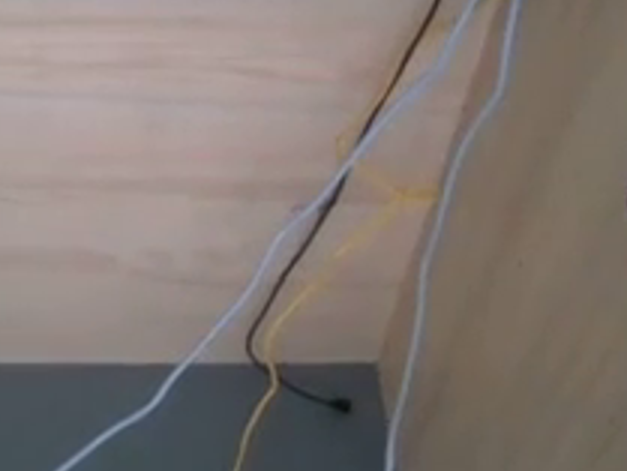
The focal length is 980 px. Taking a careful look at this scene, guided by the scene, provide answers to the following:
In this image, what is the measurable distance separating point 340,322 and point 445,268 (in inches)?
7.73

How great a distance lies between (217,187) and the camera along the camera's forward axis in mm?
984

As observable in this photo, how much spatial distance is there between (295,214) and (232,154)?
0.348ft

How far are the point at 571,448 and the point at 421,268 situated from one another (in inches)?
13.46

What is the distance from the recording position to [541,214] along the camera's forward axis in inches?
31.59

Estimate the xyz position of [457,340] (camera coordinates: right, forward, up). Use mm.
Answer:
(133, 969, -102)

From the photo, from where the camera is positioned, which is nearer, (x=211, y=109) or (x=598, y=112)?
(x=598, y=112)

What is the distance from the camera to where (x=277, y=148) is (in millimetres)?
952

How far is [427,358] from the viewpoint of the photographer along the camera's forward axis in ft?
3.45

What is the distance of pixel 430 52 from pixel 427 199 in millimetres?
190

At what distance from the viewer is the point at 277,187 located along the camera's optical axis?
3.255 ft

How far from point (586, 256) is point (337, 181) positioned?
0.31m

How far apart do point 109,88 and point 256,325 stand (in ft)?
1.23

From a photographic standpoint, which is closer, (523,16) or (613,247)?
(613,247)

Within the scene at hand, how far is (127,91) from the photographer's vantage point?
0.88m

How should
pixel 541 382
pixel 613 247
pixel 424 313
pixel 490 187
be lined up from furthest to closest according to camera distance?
pixel 424 313
pixel 490 187
pixel 541 382
pixel 613 247

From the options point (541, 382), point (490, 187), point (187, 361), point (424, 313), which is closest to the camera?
point (541, 382)

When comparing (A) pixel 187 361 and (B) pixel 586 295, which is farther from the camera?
(A) pixel 187 361

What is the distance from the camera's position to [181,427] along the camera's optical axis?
1132mm

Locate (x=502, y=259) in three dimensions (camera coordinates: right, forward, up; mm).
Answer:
(157, 870, -22)

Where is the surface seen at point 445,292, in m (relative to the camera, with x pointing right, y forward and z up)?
(0.126, 1.001, -0.059)

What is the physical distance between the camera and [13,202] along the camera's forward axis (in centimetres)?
96.5

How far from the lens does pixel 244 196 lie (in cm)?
99.4
